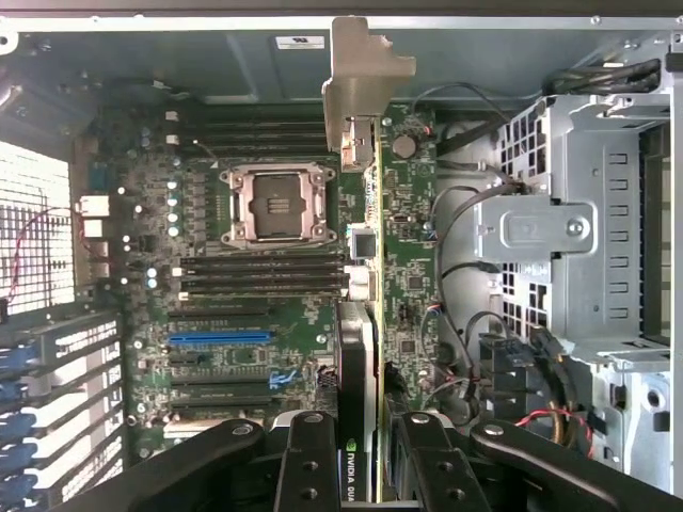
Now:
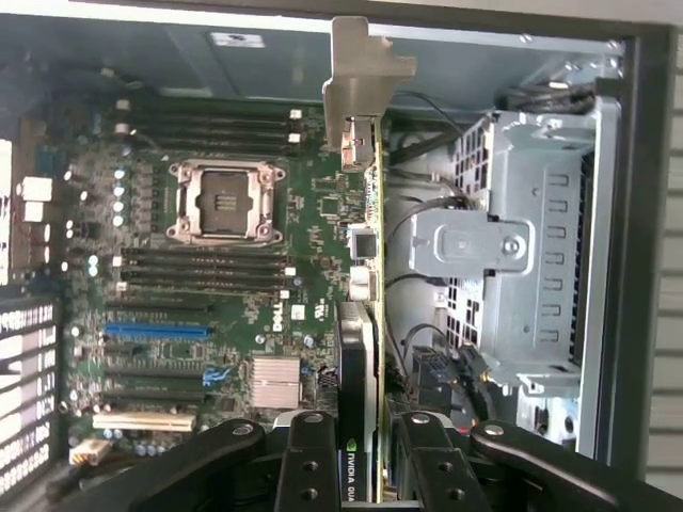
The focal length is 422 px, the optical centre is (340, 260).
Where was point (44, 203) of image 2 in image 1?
[102, 219]
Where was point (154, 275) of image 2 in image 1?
[211, 283]
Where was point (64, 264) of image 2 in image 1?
[123, 278]
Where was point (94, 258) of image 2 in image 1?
[152, 270]
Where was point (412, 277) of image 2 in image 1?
[465, 267]
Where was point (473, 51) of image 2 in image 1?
[538, 37]
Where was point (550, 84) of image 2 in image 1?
[604, 65]
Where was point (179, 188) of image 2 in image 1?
[232, 194]
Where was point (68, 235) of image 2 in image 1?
[126, 249]
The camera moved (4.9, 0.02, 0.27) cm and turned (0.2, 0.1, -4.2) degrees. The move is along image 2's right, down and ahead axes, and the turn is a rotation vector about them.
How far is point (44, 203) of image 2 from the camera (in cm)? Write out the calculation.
Match in image 1: (102, 219)
Lens distortion: small
Corrected for the turn = (102, 219) rotated by (-0.2, -0.1, 4.2) degrees = (105, 203)
Shift in x = 105 - 44 = 61 px
Pixels from centre = 105 - 340 = -235 px
Depth = (focal length * move right - pixels from centre * move ahead) / shift = (422 * 4.9 - (-235) * 0.27) / 61 = (2067.8 - (-63.45)) / 61 = 2131.25 / 61 = 34.9 cm
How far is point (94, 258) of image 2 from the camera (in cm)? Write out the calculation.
Match in image 1: (152, 270)
Lens distortion: small
Corrected for the turn = (152, 270) rotated by (-0.2, -0.1, 4.2) degrees = (151, 258)
Shift in x = 151 - 94 = 57 px
Pixels from centre = 151 - 340 = -189 px
Depth = (focal length * move right - pixels from centre * move ahead) / shift = (422 * 4.9 - (-189) * 0.27) / 57 = (2067.8 - (-51.03)) / 57 = 2118.83 / 57 = 37.2 cm
